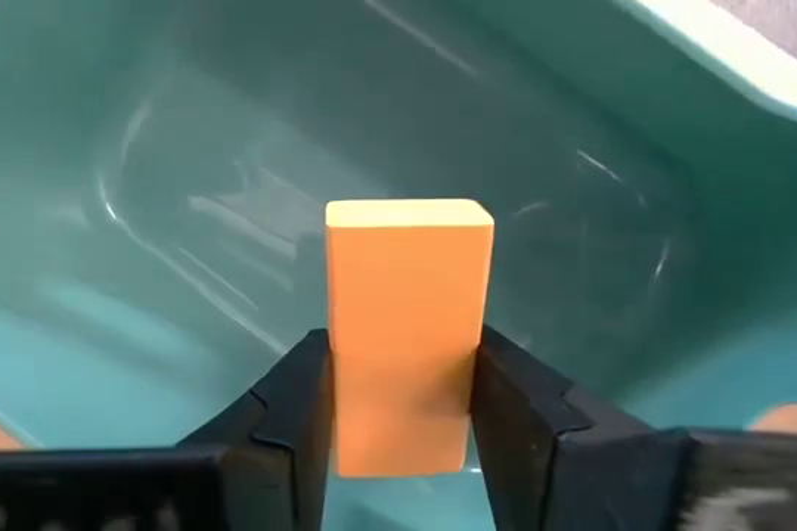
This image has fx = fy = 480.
In the photo, the orange block at (408, 245) appears, relative to the teal bin at (120, 145), more to the right.
depth from camera, the orange block at (408, 245) vs the teal bin at (120, 145): closer
the on-screen vertical direction for getting the orange block at (408, 245) to the teal bin at (120, 145) is up
